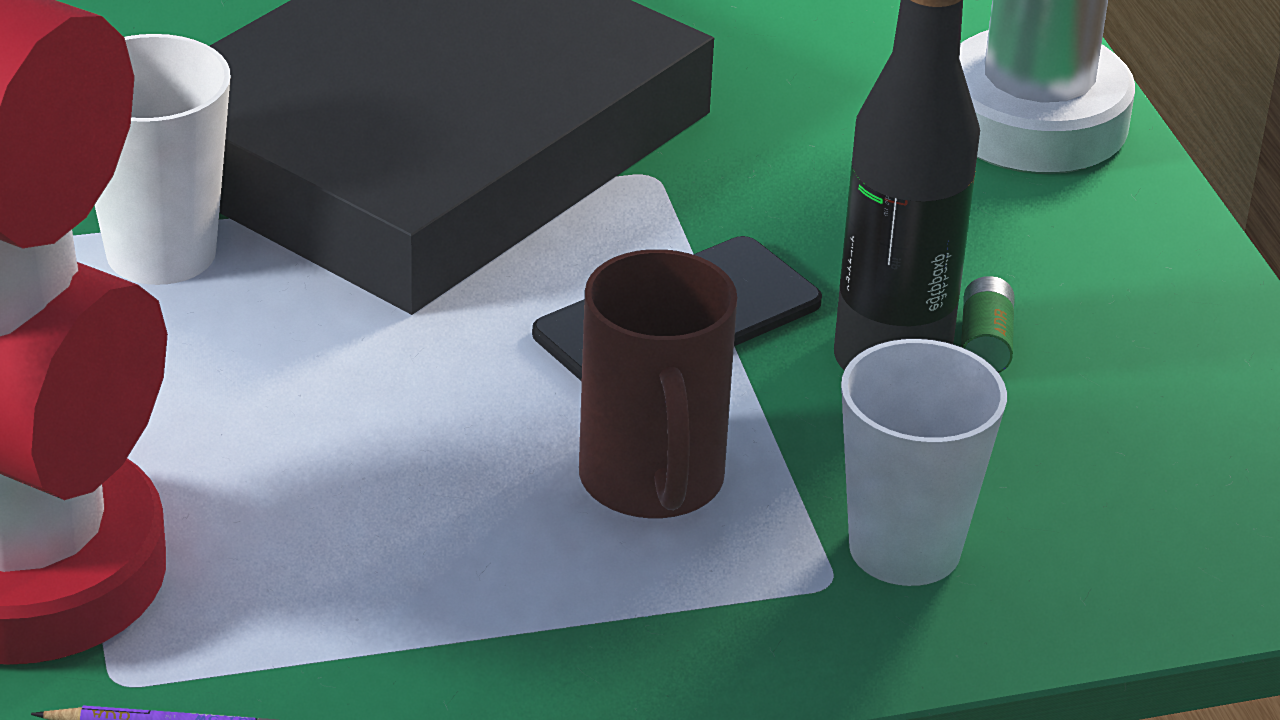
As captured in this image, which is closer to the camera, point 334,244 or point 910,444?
point 910,444

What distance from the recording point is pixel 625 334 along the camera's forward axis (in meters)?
1.403

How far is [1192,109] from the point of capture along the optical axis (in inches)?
135.92

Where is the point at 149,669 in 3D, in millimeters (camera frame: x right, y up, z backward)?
(-217, -137, -1372)

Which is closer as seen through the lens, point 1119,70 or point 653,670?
point 653,670

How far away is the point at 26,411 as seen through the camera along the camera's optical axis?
1.279m

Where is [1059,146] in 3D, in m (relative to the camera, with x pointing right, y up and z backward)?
(0.229, 0.117, -1.693)

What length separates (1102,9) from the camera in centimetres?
168.3

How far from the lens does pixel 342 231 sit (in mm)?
1586

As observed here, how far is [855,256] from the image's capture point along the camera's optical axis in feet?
4.980

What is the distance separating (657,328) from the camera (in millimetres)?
1481

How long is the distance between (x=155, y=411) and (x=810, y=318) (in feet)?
1.108

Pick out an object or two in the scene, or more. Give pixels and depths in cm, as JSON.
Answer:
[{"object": "box", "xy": [443, 126], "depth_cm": 163.0}]

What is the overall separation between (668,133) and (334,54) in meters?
0.189

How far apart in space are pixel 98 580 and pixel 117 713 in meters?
0.064

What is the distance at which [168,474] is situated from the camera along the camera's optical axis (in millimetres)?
1477

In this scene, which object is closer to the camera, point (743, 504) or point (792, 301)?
point (743, 504)

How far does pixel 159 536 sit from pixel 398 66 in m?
0.377
